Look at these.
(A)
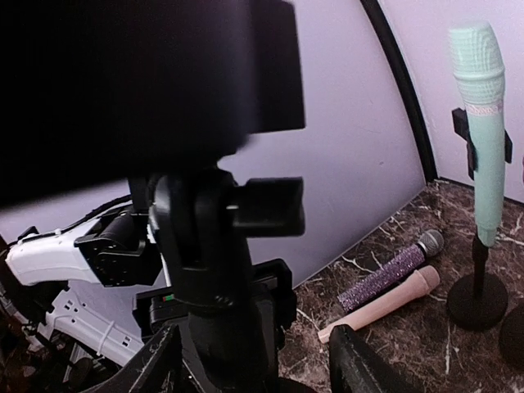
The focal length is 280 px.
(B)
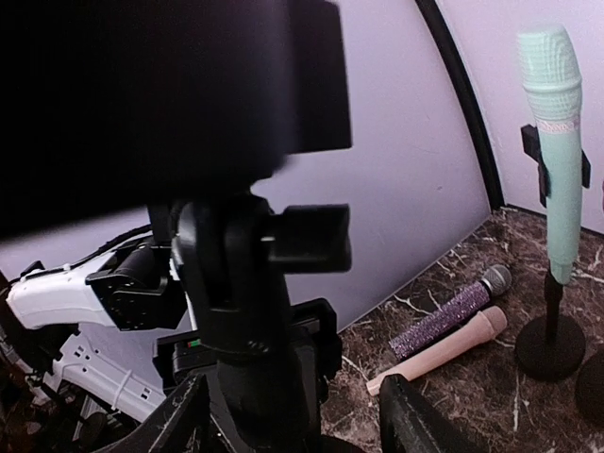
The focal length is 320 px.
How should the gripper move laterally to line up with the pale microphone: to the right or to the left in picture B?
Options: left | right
right
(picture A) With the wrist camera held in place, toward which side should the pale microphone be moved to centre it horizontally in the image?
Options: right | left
left
